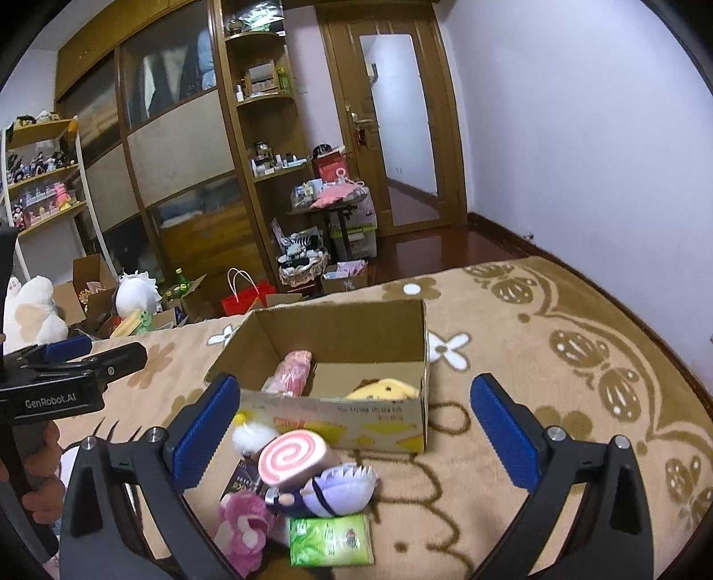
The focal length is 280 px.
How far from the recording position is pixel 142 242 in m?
1.386

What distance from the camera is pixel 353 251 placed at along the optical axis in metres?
1.725

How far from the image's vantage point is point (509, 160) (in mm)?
1425

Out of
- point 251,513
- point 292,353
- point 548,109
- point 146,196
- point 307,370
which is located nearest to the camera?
point 251,513

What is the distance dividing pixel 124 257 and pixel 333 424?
2.025 metres

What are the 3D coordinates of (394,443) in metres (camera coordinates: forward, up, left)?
(0.259, -0.156, -0.040)

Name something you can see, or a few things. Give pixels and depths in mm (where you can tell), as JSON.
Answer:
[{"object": "pink swirl-roll plush", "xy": [292, 455], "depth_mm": 242}, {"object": "brown flowered blanket", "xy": [557, 379], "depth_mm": 282}, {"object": "green packet", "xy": [332, 540]}, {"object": "purple-haired doll", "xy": [341, 489], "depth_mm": 196}, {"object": "white fluffy chick", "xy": [254, 435], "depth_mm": 270}, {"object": "pink bear", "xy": [243, 527]}]

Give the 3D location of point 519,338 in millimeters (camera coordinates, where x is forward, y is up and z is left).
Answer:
(364, -65, -250)

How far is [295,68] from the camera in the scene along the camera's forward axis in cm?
142.4

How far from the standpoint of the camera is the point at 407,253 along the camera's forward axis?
191.1 cm

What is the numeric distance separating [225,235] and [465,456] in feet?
5.276

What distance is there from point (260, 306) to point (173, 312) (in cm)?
42.8

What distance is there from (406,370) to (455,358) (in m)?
0.075

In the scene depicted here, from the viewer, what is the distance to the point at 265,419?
28.2cm

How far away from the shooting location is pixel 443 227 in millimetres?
2225

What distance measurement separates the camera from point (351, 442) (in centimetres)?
27.3

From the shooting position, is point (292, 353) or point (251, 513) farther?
point (292, 353)

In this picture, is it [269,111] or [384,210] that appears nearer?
[269,111]
